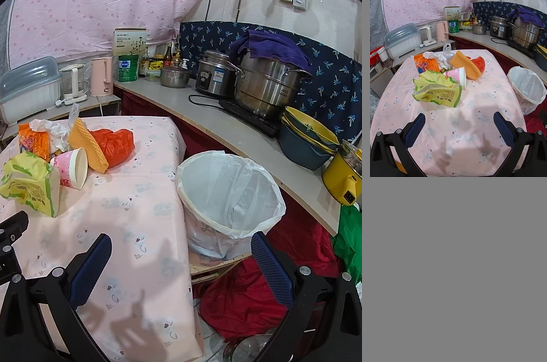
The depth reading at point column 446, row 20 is 28.9 inches.
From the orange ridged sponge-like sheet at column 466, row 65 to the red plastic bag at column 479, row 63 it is 2.5 inches.
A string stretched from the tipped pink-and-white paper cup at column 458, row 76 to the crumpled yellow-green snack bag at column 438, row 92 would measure 3.9 inches.
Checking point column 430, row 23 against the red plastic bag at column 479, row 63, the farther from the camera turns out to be point column 430, row 23.
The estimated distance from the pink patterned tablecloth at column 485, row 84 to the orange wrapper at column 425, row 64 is 10.4 inches.
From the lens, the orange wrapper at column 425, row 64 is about 12.9 inches away.
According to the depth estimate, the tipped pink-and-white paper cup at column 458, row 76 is 11.8 inches from the camera.
